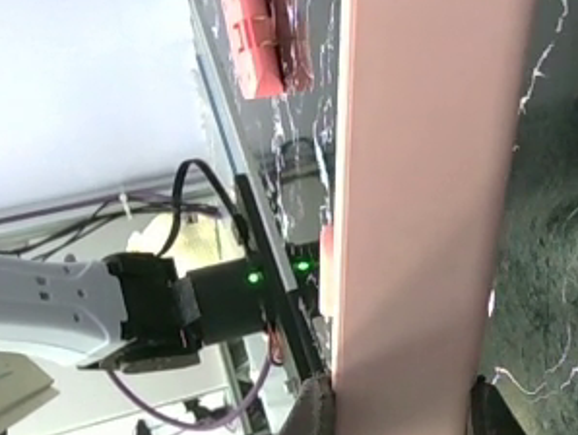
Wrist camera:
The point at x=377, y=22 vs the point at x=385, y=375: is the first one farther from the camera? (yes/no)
no
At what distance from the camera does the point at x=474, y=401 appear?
about 12 cm
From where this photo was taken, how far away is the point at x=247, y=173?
about 65 cm
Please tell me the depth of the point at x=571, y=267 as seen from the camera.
about 16 cm
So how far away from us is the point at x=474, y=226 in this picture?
about 12 cm
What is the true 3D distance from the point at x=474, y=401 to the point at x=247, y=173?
about 54 cm
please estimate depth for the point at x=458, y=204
about 12 cm
